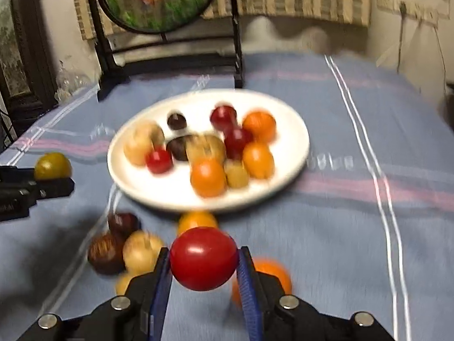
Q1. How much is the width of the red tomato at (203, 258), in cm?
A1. About 3.1 cm, judging by the image.

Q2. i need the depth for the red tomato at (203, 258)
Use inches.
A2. It's 4.1 in away.

